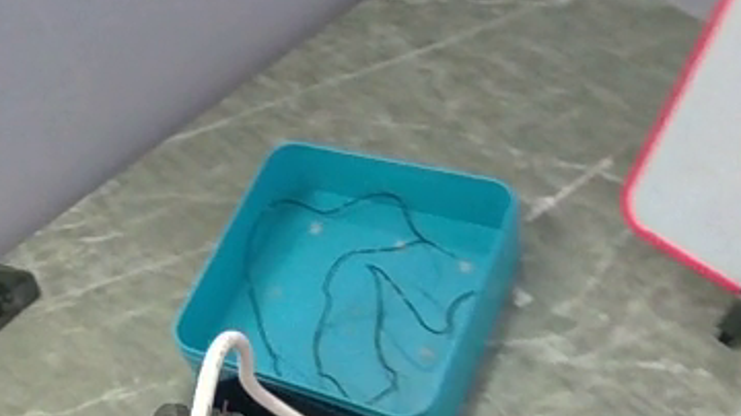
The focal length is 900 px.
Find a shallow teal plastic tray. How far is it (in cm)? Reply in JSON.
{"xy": [361, 270], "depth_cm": 64.7}
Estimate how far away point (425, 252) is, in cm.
63.9
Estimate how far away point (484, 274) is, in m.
0.56
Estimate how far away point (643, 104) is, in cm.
65.8
